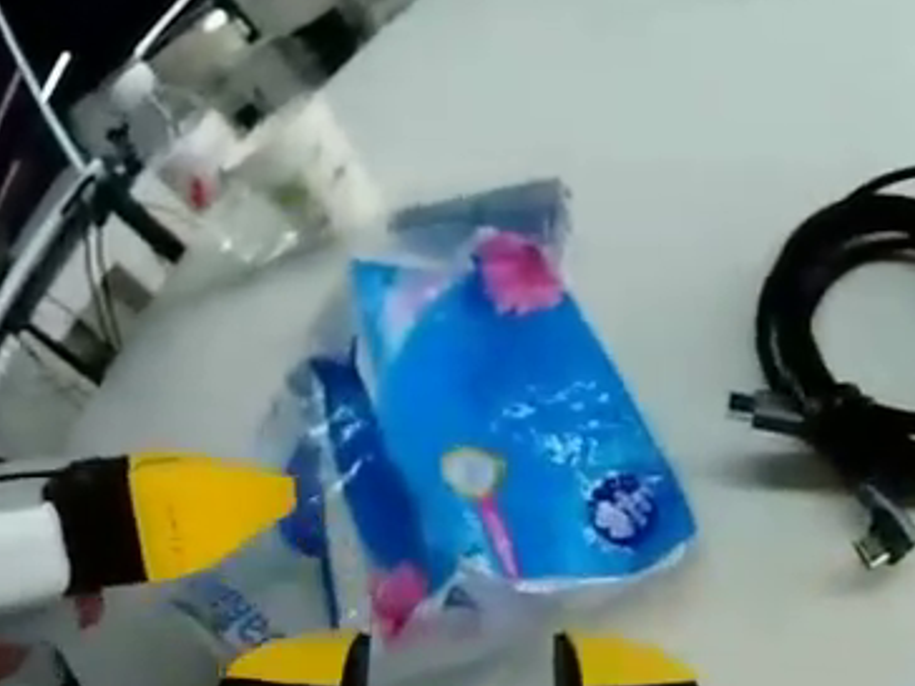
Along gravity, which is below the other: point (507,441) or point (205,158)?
Point (507,441) is lower.
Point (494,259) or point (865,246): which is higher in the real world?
Point (494,259) is higher.
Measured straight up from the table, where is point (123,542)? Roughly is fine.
It's 9 cm up.
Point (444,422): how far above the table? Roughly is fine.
It's 3 cm up.
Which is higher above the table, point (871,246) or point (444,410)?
It's point (444,410).
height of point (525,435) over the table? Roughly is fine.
Its height is 2 cm.
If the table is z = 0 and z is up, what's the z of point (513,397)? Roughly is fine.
It's 2 cm up.
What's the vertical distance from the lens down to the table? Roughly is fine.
The camera is at 14 cm.
